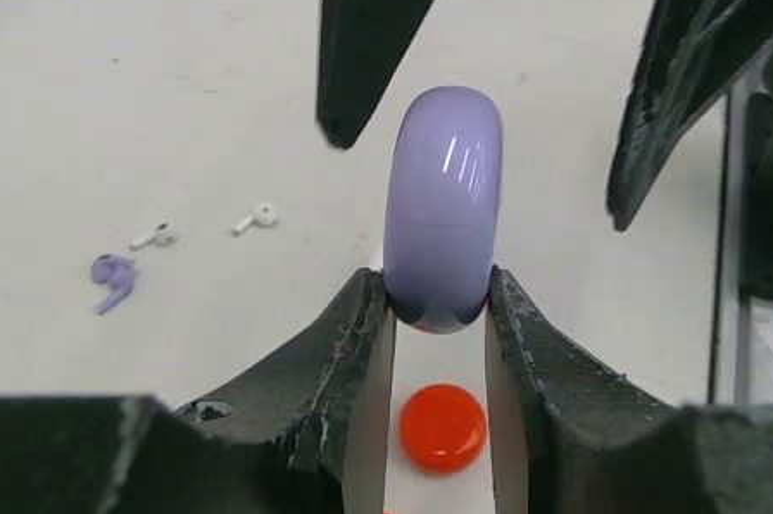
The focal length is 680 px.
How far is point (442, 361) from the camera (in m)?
0.41
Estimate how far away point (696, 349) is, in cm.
41.7
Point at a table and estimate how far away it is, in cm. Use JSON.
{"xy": [109, 59], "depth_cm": 59.6}
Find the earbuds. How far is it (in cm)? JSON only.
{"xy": [113, 282], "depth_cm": 43.9}
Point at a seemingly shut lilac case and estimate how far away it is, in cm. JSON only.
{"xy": [442, 188], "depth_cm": 11.5}
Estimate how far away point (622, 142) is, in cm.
13.2
